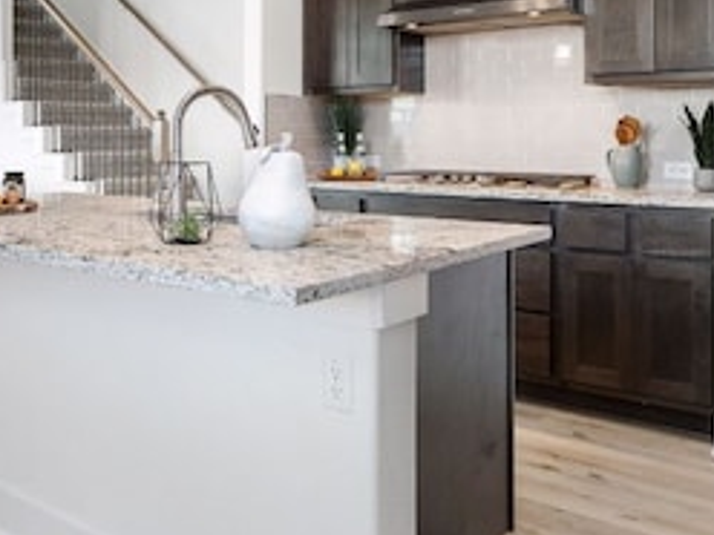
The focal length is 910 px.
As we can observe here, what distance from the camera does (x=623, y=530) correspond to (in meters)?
2.93

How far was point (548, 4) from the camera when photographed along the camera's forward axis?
4085mm

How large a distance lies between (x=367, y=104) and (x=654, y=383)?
2244 millimetres

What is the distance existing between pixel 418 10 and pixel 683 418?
218 cm

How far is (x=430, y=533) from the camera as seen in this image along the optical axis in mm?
2175

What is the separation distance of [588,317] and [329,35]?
2.05m

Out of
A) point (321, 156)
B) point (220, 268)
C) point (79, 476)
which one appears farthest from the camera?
point (321, 156)

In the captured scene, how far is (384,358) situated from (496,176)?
3.06 metres

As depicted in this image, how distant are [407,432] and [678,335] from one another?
6.97 feet

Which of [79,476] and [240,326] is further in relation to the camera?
[79,476]

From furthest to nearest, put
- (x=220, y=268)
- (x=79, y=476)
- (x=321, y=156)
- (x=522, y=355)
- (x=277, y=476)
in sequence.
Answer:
(x=321, y=156), (x=522, y=355), (x=79, y=476), (x=277, y=476), (x=220, y=268)

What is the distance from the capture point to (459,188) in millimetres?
4282

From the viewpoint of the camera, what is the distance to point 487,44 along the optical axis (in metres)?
4.82

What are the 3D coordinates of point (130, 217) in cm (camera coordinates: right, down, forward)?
(-70, -15, 273)

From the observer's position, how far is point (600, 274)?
389 cm

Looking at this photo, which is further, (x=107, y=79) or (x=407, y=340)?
(x=107, y=79)

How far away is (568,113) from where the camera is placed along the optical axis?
4622 mm

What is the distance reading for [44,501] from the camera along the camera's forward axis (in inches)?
97.5

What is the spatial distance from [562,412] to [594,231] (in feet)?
2.61

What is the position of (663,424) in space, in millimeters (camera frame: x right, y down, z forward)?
(1161, 591, 3895)

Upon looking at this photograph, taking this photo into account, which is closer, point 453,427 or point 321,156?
point 453,427

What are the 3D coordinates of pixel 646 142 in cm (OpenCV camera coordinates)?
(130, -60, 443)

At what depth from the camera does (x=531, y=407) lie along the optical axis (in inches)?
164
